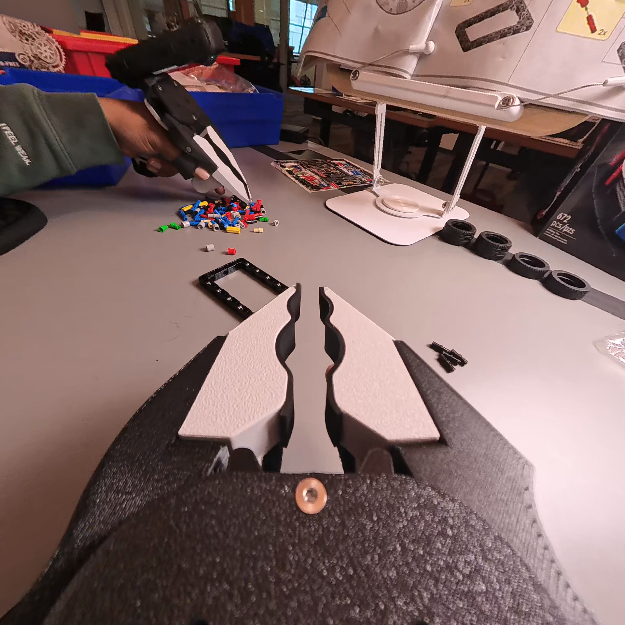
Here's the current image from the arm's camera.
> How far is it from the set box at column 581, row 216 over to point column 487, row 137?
around 143.1 cm
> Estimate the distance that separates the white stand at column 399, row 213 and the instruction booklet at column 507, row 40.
around 20.4 cm
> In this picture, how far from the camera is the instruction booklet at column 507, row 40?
around 25.8 cm
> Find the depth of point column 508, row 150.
around 150.1 cm
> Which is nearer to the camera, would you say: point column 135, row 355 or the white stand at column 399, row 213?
point column 135, row 355
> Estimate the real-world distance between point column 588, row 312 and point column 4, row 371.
around 54.1 cm
